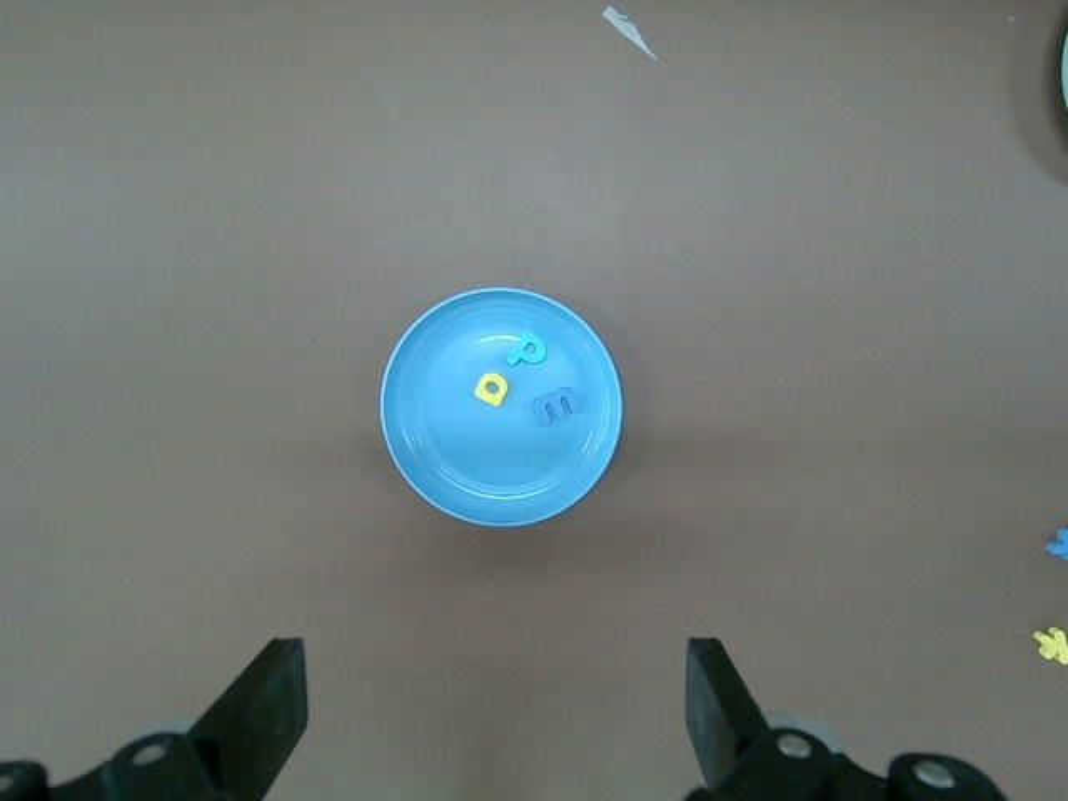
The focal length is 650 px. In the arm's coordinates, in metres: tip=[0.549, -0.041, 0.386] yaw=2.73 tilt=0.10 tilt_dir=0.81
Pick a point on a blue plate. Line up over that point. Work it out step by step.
Blue plate: at (503, 399)
Spot straight below the gripper: (543, 396)
Offset right in the picture ≈ -0.034 m
Offset up in the picture ≈ -0.003 m
Picture right, in the arm's axes = (cos(yaw), sin(yaw)) = (cos(2.73), sin(2.73)) = (-0.916, 0.400)
Picture up, in the arm's axes = (-sin(yaw), cos(yaw)) = (-0.400, -0.916)
Move = offset right * picture right + offset up * picture up = -0.034 * (-0.916, 0.400) + (-0.003) * (-0.400, -0.916) = (0.032, -0.011) m
Target = tip + move = (0.549, -0.041) + (0.032, -0.011) = (0.581, -0.052) m
Distance to move = sqrt(0.032^2 + (-0.011)^2) = 0.034 m
Lined up to begin with (within 0.02 m)? 0.034 >= 0.02, so no
